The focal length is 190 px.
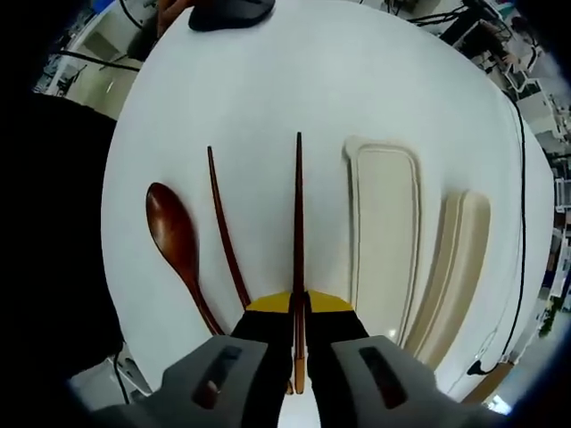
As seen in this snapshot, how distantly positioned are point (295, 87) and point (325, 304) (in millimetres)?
145

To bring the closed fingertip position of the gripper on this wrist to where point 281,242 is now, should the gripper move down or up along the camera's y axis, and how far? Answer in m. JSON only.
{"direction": "up", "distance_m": 0.033}

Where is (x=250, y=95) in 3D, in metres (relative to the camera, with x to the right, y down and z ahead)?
(-0.033, -0.084, 0.119)

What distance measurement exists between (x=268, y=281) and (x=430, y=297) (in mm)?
137

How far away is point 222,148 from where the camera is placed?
12.0 centimetres

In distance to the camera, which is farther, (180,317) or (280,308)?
(180,317)

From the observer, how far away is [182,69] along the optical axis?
11.7 centimetres

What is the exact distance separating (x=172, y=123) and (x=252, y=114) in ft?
0.229

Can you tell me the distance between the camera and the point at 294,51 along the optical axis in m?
0.119

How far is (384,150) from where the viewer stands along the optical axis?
120 mm

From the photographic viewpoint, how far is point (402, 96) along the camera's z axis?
0.396 feet

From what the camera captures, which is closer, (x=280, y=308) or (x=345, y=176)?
(x=280, y=308)

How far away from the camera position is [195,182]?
4.71 inches

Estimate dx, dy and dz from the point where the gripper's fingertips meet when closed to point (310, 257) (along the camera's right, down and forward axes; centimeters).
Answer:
(-0.1, -2.3, -0.6)

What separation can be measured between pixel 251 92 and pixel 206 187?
7.8 centimetres

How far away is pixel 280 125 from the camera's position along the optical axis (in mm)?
120

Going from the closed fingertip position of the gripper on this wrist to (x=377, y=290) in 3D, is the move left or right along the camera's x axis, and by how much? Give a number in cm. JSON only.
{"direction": "right", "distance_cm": 5.0}

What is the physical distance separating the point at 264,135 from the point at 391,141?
9.2cm

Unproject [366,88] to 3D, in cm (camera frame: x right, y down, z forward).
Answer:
(5.6, -9.6, 12.0)

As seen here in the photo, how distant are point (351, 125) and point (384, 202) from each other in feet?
0.195

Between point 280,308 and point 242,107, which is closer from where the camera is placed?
point 280,308

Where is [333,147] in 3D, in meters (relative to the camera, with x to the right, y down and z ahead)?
(0.026, -0.041, 0.121)

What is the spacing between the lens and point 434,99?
0.398ft

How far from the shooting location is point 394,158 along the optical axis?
12.0 centimetres

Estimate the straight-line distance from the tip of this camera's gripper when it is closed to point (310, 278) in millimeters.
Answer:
10
